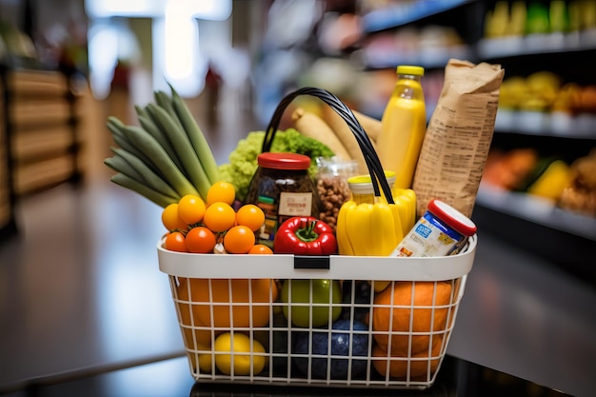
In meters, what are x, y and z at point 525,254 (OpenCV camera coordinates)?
(1.21, 0.30, 3.04)

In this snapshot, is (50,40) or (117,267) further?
(50,40)

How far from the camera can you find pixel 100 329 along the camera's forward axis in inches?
74.9

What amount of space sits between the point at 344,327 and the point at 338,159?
37 centimetres

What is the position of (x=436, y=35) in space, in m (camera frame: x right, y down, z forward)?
(1.12, -1.31, 4.59)

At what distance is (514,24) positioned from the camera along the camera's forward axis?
3.47 meters

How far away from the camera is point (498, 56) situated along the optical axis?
3.71 m

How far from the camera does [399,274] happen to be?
0.73m

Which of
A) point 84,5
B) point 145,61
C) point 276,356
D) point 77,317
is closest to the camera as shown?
point 276,356

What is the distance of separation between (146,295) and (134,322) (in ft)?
0.95

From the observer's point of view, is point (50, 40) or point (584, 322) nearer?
point (584, 322)

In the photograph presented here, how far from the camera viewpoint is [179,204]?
2.62ft

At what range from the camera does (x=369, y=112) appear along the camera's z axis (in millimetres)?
5969

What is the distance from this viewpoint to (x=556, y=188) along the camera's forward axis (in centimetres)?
311

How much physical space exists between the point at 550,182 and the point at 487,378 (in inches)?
104

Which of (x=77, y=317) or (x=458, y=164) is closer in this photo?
(x=458, y=164)

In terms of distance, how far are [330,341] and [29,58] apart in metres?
4.71

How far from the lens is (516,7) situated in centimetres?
351

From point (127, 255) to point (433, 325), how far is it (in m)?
2.35

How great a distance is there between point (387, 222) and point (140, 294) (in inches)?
67.7

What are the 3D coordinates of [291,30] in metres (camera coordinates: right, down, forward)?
(-0.09, -2.31, 7.86)

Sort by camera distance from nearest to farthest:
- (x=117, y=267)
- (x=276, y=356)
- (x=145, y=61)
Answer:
(x=276, y=356) → (x=117, y=267) → (x=145, y=61)

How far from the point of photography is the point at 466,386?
2.57 feet
